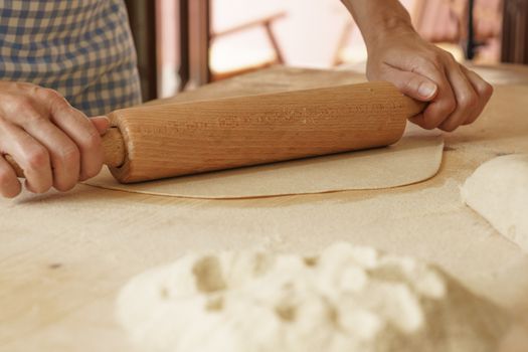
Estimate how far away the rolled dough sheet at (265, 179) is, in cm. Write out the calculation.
Edges: (91, 185), (440, 134)
Physical span ≈ 25.7 cm
Span in pixels = √((440 − 91)² + (185 − 134)²) = 353 px
Focal length ≈ 1100 px
Depth = focal length × physical span / span in pixels = 1100 × 25.7 / 353 = 80.1 cm
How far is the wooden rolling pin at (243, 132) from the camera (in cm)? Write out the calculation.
Edges: (104, 148), (425, 103)
Physical span ≈ 24.0 cm
Span in pixels = √((425 − 104)² + (148 − 103)²) = 324 px
Depth = focal length × physical span / span in pixels = 1100 × 24.0 / 324 = 81.5 cm
